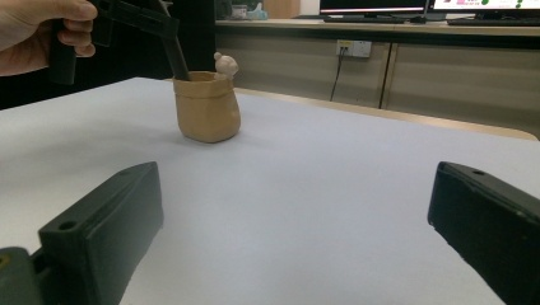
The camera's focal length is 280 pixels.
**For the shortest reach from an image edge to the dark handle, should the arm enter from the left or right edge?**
left

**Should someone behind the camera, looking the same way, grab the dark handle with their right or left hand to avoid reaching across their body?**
left

